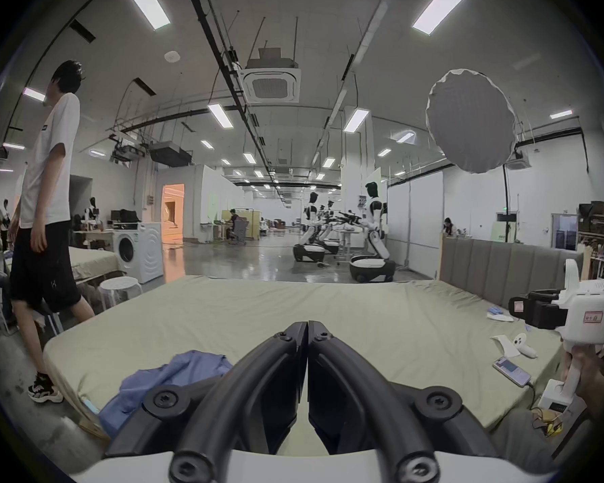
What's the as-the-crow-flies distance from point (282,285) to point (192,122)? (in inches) 322.1 inches
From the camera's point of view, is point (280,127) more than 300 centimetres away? yes
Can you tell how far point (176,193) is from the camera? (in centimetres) 663.3 centimetres
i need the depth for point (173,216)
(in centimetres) 674.0 centimetres
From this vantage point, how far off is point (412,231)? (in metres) 3.367 metres
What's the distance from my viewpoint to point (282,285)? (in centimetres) 120.6 centimetres
